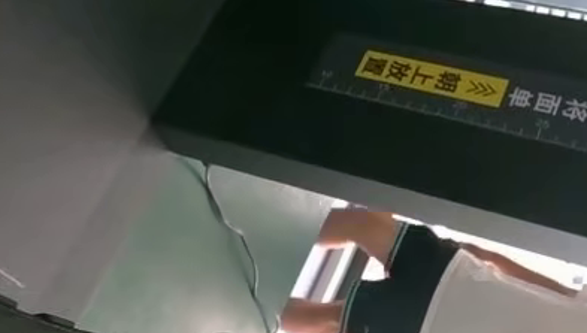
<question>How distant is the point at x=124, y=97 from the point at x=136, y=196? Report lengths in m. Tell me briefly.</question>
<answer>As the crow flies, the point at x=136, y=196 to the point at x=124, y=97 is 0.067 m.</answer>
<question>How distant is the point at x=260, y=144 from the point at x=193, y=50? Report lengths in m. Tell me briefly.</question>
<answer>As the crow flies, the point at x=193, y=50 to the point at x=260, y=144 is 0.093 m.</answer>
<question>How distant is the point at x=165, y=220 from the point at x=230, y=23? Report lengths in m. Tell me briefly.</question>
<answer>As the crow flies, the point at x=230, y=23 to the point at x=165, y=220 is 0.160 m.</answer>
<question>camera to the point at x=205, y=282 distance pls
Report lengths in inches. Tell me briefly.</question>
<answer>The point at x=205, y=282 appears at a camera distance of 22.8 in.</answer>
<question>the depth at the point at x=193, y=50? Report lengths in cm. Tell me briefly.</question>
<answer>The point at x=193, y=50 lies at roughly 43.3 cm from the camera.</answer>
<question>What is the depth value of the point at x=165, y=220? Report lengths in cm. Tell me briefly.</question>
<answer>The point at x=165, y=220 has a depth from the camera of 50.0 cm.</answer>
